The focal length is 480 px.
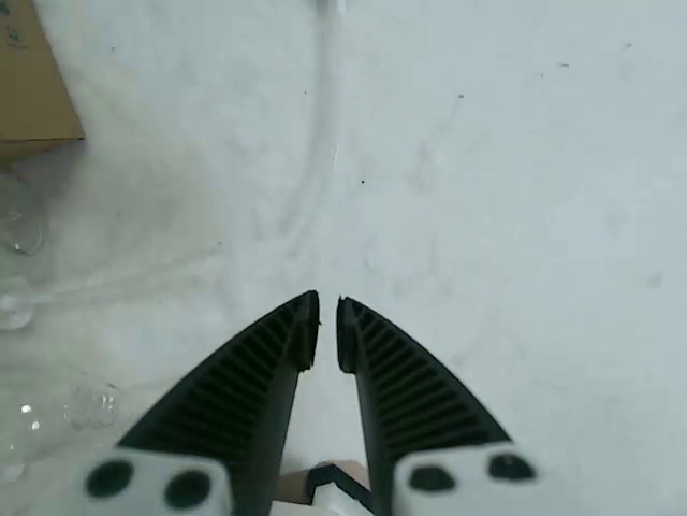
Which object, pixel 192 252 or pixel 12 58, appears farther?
pixel 192 252

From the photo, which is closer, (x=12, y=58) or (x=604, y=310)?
(x=12, y=58)

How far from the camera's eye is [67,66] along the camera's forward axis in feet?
0.642

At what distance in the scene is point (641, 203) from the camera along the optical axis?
0.210 metres

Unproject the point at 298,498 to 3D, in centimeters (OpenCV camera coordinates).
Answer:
(-2.7, 12.1, 24.5)

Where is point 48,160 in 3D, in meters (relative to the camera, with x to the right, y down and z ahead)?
(-0.128, -0.041, 0.204)

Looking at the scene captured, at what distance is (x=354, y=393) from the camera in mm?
233

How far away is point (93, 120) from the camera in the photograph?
0.201m

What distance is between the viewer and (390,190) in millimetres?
207

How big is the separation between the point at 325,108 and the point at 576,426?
0.626 ft

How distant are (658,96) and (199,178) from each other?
193 mm

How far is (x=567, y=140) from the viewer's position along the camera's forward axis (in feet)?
0.665

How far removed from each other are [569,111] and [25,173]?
0.229 m

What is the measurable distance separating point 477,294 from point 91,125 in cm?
18.0

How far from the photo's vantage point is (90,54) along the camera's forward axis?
0.195 metres

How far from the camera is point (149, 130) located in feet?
0.661

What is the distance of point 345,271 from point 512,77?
0.347ft

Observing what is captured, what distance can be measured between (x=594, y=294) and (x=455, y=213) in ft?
0.245

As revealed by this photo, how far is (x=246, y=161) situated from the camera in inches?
8.04

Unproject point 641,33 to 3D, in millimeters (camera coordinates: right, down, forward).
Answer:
(115, -89, 193)
